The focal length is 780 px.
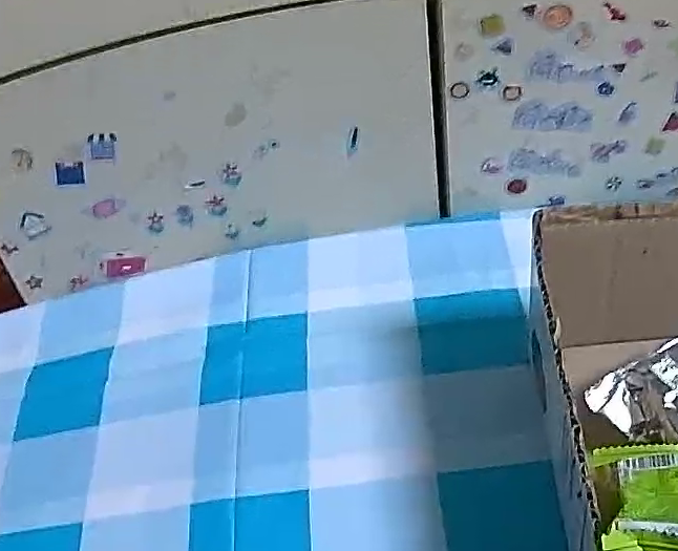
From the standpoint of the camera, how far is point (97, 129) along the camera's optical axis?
0.400 metres

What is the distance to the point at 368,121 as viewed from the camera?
41.2cm

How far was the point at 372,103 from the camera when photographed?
405mm

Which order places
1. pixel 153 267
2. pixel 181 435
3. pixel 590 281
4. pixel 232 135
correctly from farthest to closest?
pixel 153 267, pixel 232 135, pixel 181 435, pixel 590 281

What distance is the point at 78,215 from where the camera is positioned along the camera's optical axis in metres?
0.434

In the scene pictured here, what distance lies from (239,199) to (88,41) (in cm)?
12.7

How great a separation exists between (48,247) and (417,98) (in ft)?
0.742

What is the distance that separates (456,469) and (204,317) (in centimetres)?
17.1

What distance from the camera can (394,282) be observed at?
42.1 cm

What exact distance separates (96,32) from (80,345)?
0.173 m

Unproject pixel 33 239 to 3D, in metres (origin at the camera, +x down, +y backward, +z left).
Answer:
(-0.029, -0.441, 0.181)

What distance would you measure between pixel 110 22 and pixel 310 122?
0.388 feet

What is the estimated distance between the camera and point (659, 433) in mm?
284

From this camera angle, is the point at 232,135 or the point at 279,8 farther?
the point at 232,135

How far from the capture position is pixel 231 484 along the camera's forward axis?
34.0cm

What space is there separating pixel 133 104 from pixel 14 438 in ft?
0.599

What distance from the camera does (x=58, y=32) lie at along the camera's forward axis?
0.362 meters

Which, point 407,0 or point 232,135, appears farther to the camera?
point 232,135

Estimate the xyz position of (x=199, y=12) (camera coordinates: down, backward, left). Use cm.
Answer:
(-13.0, -36.5, 7.0)

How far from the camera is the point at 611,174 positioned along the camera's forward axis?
1.453 ft

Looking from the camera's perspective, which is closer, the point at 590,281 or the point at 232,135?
the point at 590,281

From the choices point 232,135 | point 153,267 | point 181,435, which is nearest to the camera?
point 181,435

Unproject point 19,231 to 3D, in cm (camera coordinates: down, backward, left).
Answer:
(-3.4, -43.5, 18.8)
